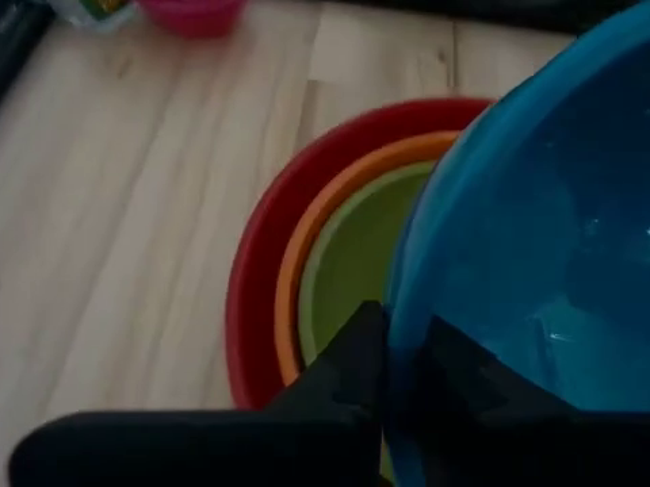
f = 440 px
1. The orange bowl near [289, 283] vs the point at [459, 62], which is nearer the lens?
The orange bowl near [289, 283]
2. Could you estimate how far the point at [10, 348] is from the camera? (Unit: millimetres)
~298 mm
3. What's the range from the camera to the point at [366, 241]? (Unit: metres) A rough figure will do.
~0.25 m
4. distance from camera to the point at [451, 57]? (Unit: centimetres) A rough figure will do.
~44 cm
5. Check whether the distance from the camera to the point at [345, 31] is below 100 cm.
Yes
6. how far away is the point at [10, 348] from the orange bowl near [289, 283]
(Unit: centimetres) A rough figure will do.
~21 cm
